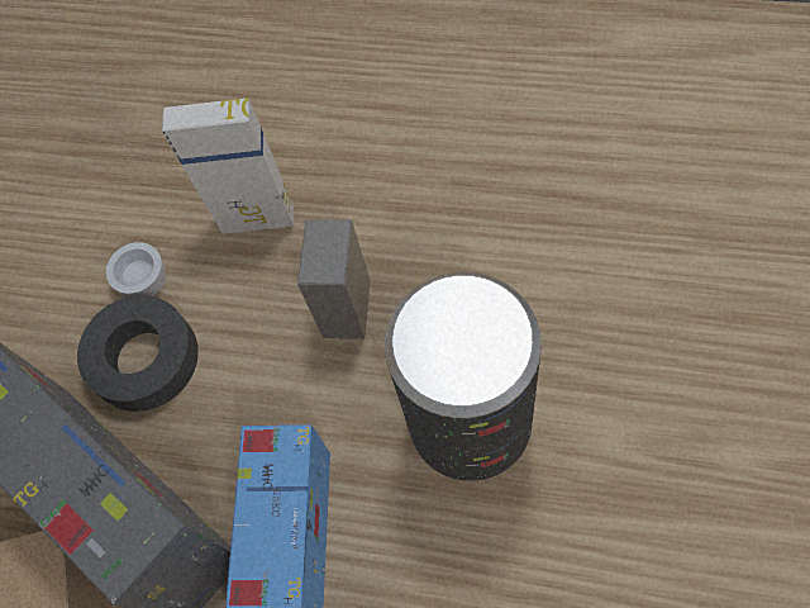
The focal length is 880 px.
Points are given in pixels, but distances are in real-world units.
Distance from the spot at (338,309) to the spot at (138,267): 14 centimetres
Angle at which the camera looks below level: 65°
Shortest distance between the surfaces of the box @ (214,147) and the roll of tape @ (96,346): 6 centimetres
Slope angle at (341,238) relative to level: 1°
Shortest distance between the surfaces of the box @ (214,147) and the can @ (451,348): 13 centimetres
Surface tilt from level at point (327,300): 90°
